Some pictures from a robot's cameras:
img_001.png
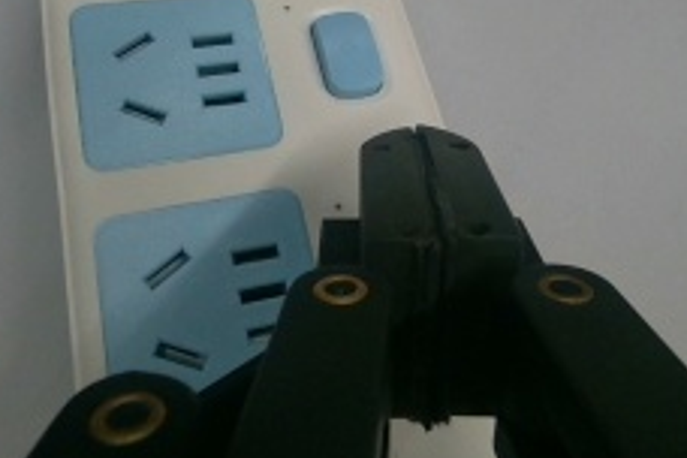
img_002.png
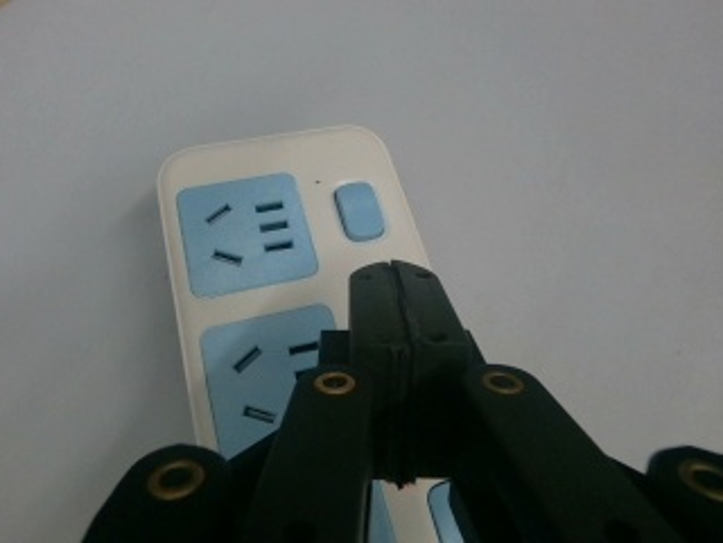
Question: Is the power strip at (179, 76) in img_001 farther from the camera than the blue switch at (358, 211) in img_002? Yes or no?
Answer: No.

